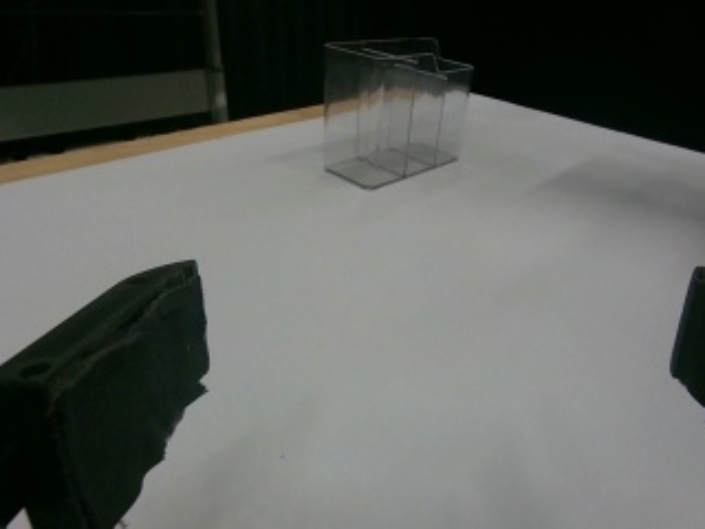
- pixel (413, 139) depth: 15.8 inches
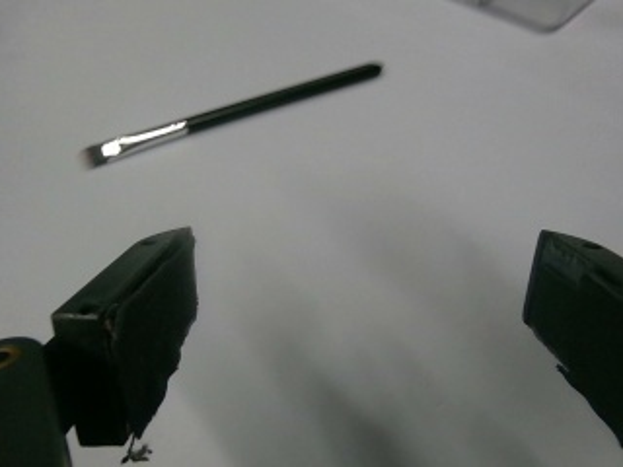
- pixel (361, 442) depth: 4.9 inches
